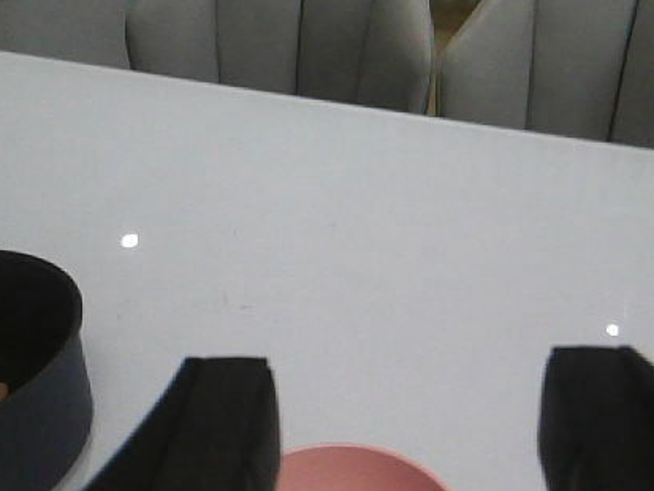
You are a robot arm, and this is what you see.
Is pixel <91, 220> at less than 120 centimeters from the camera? Yes
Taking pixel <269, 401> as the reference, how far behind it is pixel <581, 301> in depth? 50.1 centimeters
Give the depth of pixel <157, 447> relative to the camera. 9.5 centimeters
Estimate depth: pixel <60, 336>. 53.2 centimeters
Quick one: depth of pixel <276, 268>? 65.6 centimeters
